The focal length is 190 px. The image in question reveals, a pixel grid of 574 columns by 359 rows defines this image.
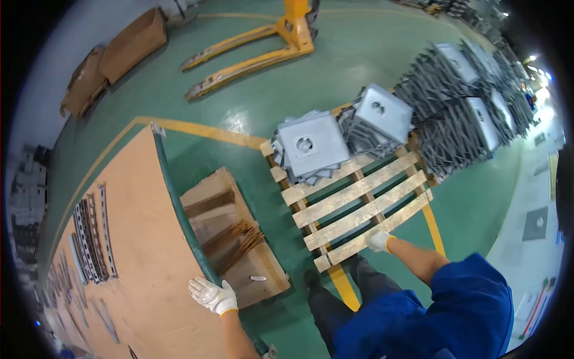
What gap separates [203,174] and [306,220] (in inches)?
31.84

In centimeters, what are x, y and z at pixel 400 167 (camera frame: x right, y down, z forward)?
(83.6, -17.2, 117.8)

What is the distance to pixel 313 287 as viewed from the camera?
3.655 feet

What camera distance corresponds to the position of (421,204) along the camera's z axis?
1.140 m

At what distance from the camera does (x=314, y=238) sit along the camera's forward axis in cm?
112.7

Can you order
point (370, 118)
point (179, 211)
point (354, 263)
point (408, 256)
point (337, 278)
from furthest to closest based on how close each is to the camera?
point (337, 278)
point (354, 263)
point (370, 118)
point (179, 211)
point (408, 256)

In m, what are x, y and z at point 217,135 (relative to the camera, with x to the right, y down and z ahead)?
(-0.540, -0.424, 1.312)

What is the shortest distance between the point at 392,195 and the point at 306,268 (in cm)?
77.7

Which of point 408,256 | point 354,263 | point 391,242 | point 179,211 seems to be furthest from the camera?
point 354,263

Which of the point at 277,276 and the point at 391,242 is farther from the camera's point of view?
the point at 277,276

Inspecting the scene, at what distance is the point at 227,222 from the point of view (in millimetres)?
1098

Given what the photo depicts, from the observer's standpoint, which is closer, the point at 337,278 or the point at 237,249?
the point at 237,249

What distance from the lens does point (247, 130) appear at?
129.5 centimetres

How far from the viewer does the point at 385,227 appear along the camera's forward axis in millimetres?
1126

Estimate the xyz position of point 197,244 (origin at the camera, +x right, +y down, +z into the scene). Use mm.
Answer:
(-319, 192, 577)

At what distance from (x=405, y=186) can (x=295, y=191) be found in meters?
0.812

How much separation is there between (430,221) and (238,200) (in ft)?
4.847

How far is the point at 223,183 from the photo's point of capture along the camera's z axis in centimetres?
113.4

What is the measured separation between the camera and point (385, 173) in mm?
1156

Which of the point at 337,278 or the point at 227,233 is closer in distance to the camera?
the point at 227,233

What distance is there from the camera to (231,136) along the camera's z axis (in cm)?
130.7

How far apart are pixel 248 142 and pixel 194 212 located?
2.039 ft

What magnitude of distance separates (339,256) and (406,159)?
2.890 ft
